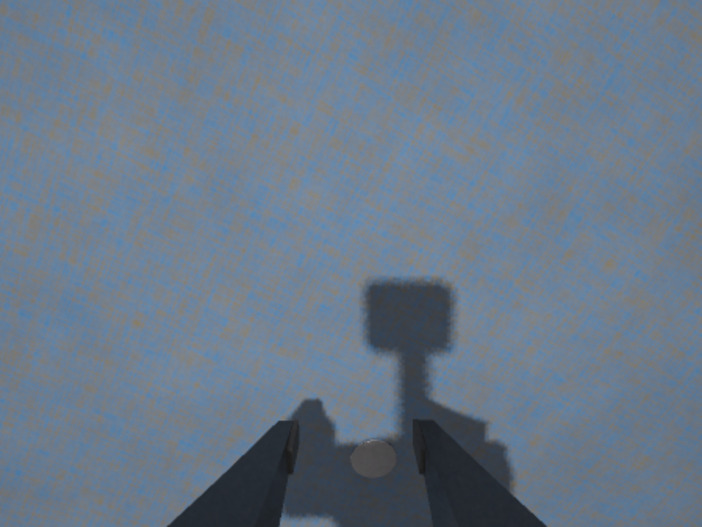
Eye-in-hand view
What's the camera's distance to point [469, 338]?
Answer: It's 20.8 cm away.
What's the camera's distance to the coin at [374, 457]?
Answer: It's 22.4 cm away.
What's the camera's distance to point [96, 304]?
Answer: It's 19.7 cm away.
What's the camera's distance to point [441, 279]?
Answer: It's 19.8 cm away.
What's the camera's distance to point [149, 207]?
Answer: It's 18.5 cm away.
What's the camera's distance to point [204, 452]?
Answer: It's 22.2 cm away.
